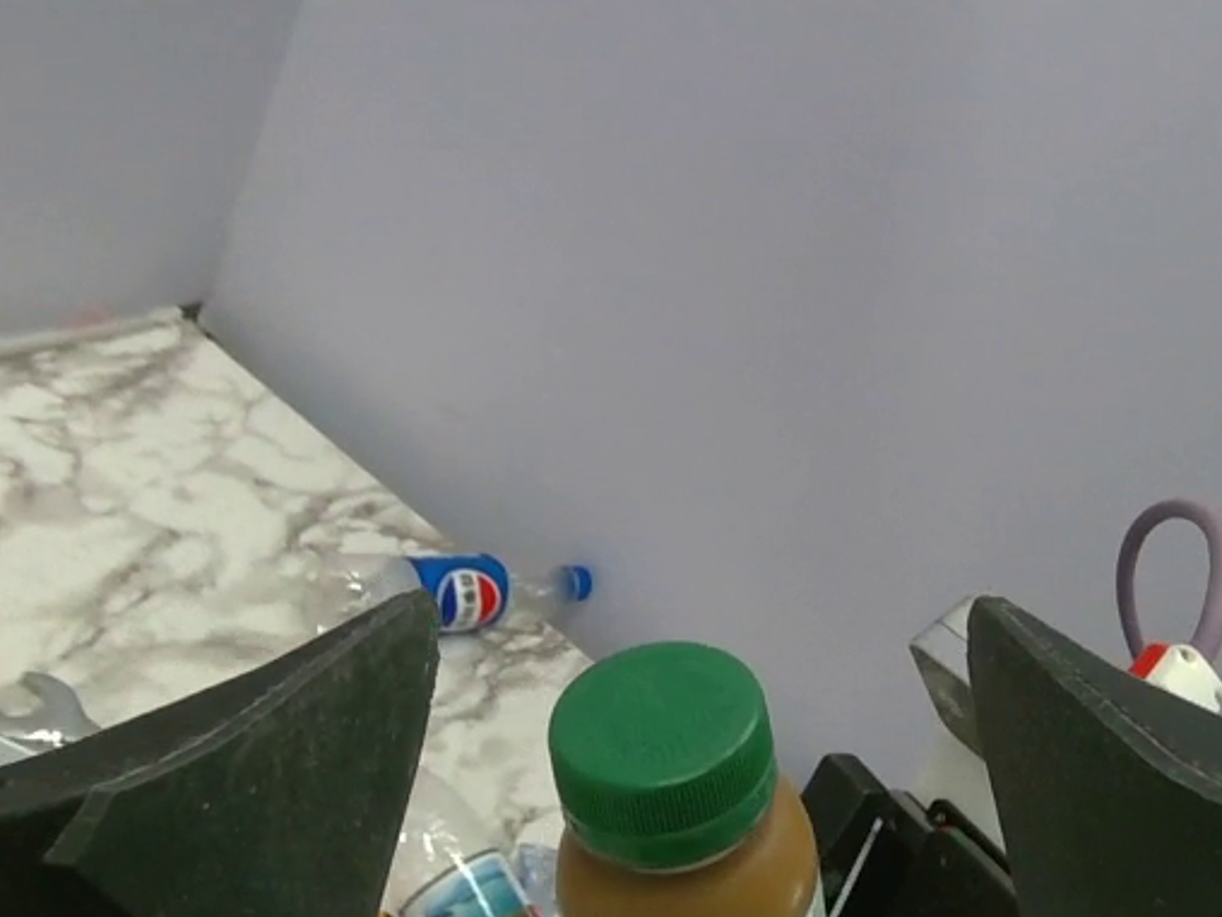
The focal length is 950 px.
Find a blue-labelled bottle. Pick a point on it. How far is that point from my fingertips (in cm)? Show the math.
Where the fingertips would meet: pixel (701, 617), depth ≈ 14.9 cm
Blue-labelled bottle: pixel (477, 593), depth ≈ 68.8 cm
Ahead = object depth - fingertip depth = 68.8 - 14.9 = 53.9 cm
Right of the fingertips ≈ -18.8 cm
Down from the fingertips ≈ 5.1 cm
Straight-line distance = √(ahead² + right² + down²) = √(53.9² + (-18.8)² + 5.1²) = 57.3 cm
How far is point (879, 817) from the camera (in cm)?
25.6
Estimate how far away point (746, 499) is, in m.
0.727
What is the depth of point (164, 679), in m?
0.563
